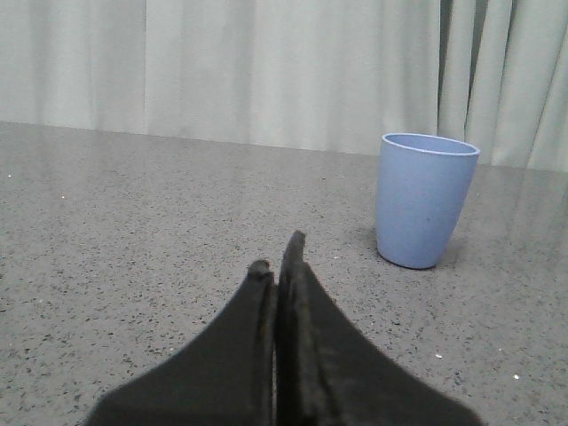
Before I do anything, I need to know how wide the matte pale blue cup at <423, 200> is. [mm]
68mm
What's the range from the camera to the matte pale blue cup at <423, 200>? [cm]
34.3cm
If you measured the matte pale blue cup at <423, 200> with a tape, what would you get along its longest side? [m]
0.122m
